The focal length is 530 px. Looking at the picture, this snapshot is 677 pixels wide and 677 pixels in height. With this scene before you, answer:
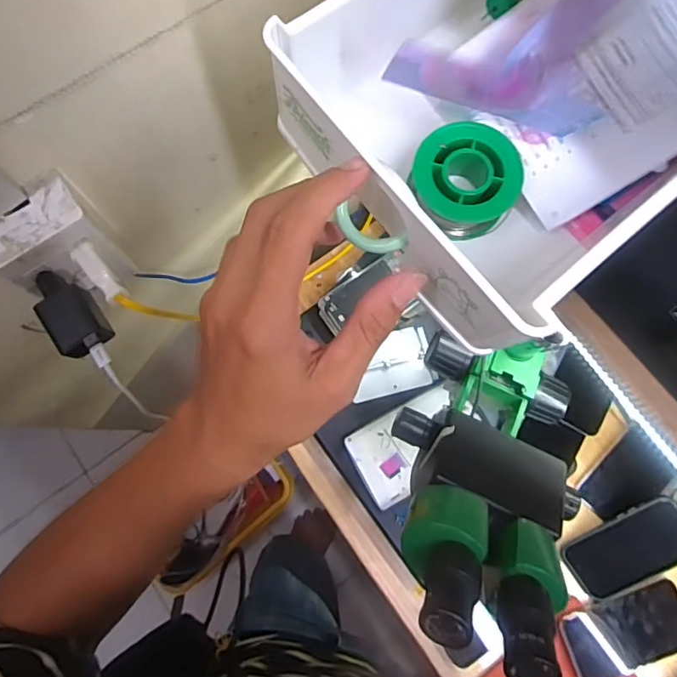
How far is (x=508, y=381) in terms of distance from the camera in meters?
0.558

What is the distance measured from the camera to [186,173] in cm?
43.6

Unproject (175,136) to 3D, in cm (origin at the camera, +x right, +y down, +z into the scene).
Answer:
(-12.7, -15.7, 38.7)

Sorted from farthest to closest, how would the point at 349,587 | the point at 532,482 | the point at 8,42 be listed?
the point at 349,587
the point at 532,482
the point at 8,42

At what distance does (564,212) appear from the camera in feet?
0.906

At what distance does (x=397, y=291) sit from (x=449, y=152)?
0.278ft

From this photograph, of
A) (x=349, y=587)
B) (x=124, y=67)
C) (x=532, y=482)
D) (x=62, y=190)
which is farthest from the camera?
(x=349, y=587)

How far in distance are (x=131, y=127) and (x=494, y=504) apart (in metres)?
0.402

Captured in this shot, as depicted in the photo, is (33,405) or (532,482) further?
(33,405)

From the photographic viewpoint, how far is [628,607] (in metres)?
0.691

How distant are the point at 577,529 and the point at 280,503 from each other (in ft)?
2.050

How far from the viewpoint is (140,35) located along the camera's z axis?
0.284 metres

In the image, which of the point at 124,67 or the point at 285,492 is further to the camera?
the point at 285,492

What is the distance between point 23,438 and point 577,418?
1.270 m

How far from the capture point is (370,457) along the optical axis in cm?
69.2

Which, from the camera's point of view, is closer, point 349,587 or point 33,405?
point 33,405

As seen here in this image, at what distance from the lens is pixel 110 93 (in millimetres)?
309

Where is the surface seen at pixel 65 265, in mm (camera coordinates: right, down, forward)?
(-199, -54, 366)

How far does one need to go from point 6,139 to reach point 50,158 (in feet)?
0.120

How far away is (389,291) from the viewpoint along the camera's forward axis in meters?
0.234

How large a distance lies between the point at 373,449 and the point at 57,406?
0.437 m

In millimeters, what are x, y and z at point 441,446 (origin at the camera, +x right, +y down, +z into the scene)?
(87, 90, 471)

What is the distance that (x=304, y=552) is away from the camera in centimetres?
95.8
